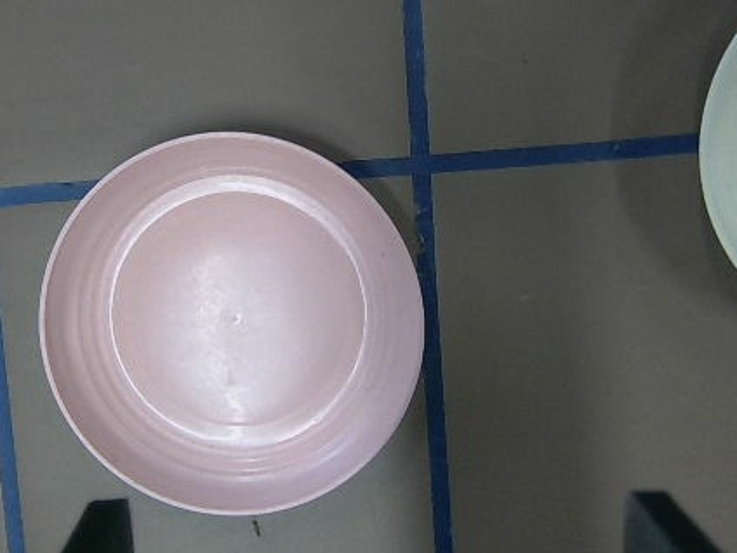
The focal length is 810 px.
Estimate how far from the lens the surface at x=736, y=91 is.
0.412 metres

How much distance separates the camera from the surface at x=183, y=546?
0.467 metres

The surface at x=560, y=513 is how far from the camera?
0.463 metres

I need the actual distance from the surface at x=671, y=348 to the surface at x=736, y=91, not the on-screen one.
0.138 metres

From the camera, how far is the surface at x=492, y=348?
0.449 metres

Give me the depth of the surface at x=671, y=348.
0.448 metres

